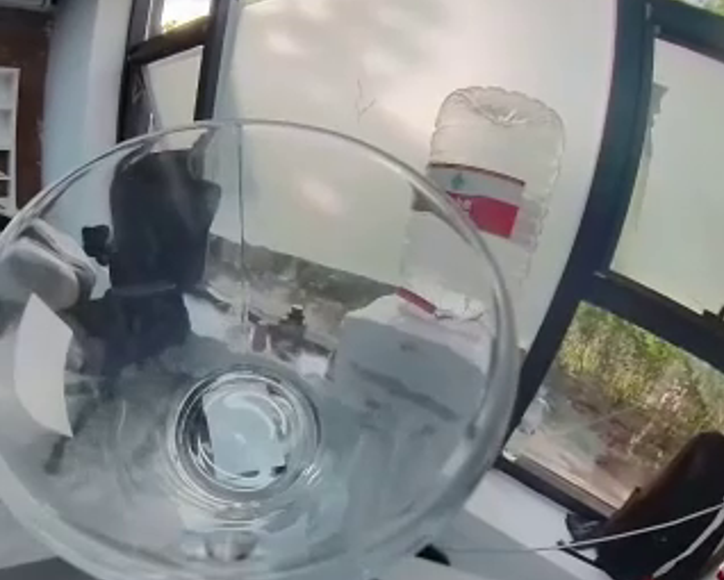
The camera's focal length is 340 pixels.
the spot at x=435, y=169-the spot at x=76, y=69 closer to camera ... the spot at x=435, y=169
the spot at x=483, y=142 or the spot at x=547, y=458 in front ... the spot at x=483, y=142
closer: the spot at x=502, y=562 or the spot at x=58, y=121 ... the spot at x=502, y=562
